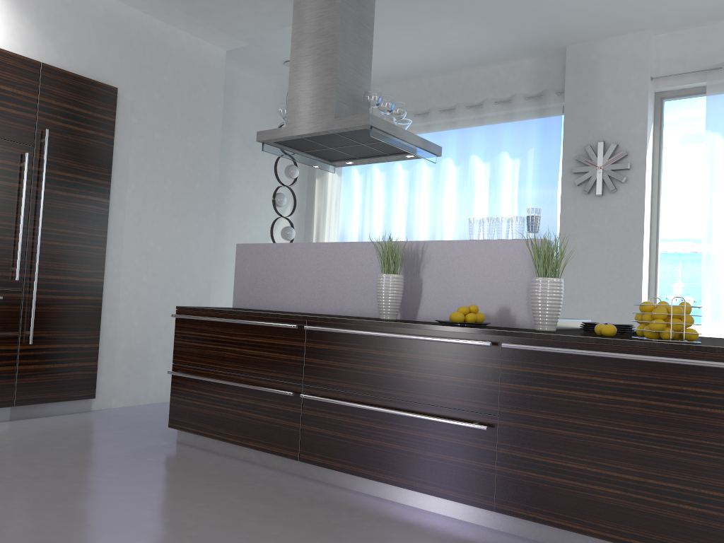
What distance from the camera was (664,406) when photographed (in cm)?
228

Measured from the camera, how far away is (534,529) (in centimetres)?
259

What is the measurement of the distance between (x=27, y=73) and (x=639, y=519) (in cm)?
451

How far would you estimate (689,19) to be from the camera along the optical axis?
211 inches

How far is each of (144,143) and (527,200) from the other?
3.63m

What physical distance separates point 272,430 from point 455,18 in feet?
13.2

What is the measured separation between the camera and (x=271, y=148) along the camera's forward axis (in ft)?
14.8

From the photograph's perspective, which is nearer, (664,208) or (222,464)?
(222,464)

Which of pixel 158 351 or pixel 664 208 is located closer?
pixel 158 351

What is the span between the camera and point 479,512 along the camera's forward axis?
2740mm

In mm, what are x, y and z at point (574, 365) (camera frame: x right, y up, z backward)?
(841, -374, -2483)

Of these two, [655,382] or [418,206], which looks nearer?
[655,382]

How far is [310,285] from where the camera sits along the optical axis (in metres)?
3.94

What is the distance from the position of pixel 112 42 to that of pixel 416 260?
3169 millimetres

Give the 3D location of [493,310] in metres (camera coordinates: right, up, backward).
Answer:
(0.67, -0.20, -3.21)

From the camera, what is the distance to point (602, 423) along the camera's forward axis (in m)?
2.41

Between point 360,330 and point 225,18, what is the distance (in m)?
3.32

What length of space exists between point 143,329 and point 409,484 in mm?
3080

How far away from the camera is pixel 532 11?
5375 millimetres

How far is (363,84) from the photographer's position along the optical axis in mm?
4253

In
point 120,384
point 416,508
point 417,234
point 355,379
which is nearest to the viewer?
point 416,508

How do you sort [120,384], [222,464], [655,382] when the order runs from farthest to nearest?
1. [120,384]
2. [222,464]
3. [655,382]

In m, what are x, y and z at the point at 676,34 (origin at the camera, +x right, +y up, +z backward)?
(2.81, 2.11, -5.60)
